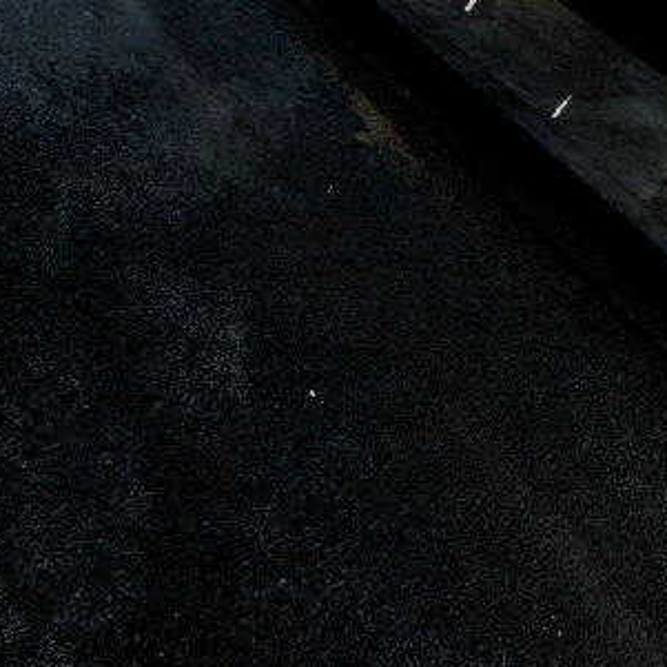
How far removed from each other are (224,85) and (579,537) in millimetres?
3214

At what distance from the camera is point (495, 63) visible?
5.32 meters

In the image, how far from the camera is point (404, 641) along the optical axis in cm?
227

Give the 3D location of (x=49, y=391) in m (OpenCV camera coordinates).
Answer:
(-0.97, 0.19, 2.47)

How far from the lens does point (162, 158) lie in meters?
3.58

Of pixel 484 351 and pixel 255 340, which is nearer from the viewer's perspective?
pixel 255 340

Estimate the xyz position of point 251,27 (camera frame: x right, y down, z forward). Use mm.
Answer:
(-592, -2228, 4998)

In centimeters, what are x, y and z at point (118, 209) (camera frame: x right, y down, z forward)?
(-98, -57, 321)

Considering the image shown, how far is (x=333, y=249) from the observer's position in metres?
3.52

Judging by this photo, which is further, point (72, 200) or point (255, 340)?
point (72, 200)

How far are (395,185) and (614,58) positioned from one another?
3635mm

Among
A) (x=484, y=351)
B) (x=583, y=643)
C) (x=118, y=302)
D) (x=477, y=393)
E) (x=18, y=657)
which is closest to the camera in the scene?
(x=18, y=657)

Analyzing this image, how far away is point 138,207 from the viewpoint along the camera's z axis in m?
3.26

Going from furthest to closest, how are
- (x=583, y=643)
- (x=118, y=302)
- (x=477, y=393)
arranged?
(x=477, y=393) > (x=118, y=302) > (x=583, y=643)

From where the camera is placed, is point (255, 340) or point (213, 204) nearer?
point (255, 340)

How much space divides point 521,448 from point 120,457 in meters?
1.61

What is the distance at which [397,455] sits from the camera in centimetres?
276

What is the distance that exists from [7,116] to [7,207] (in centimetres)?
70

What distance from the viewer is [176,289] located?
9.79ft

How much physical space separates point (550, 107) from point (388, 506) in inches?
143

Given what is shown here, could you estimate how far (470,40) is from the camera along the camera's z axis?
5498 mm

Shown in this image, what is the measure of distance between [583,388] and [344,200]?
1.57m

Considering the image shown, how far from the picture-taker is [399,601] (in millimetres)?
2356
